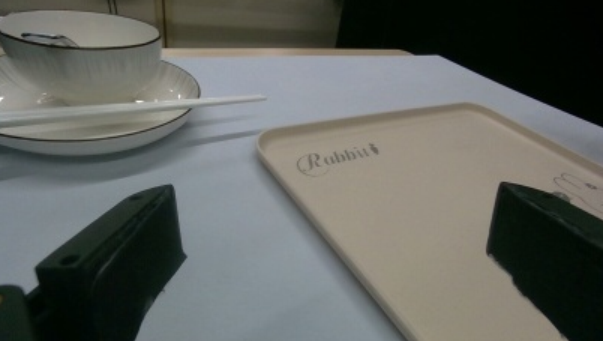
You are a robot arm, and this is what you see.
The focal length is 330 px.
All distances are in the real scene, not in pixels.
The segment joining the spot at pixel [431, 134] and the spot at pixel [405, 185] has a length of 12.7 cm.
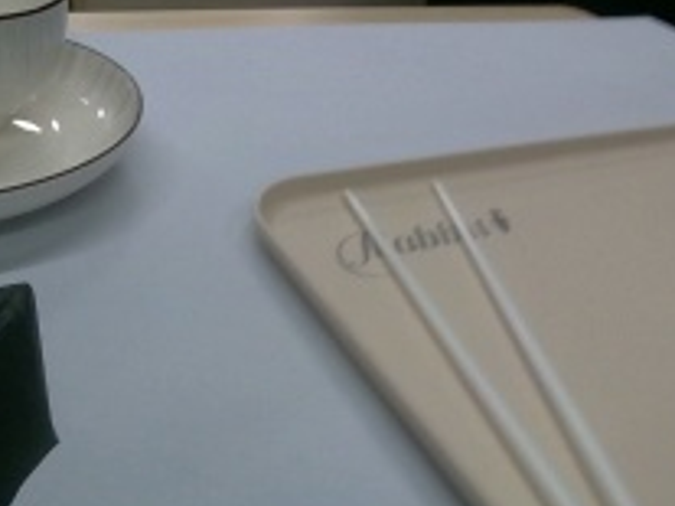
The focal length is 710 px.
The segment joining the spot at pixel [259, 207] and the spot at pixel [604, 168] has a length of 22.5 cm.
